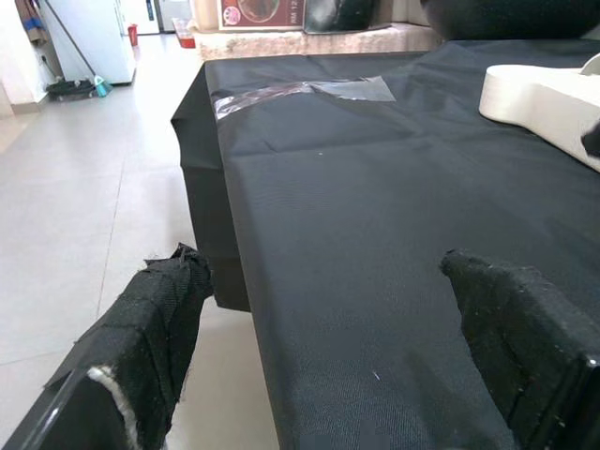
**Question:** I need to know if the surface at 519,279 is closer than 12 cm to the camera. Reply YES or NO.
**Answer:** YES

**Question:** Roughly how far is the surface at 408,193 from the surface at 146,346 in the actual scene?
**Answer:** I get 17.8 cm.

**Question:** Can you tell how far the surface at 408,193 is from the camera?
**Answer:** Looks like 21.7 cm.

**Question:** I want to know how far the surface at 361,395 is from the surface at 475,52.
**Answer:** Somewhere around 55.5 cm.

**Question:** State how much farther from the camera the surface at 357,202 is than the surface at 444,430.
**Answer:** 10.7 cm more distance.

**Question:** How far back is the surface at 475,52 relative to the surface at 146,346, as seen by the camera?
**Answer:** Approximately 46.4 cm.

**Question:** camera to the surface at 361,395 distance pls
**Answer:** 11.7 cm or so.

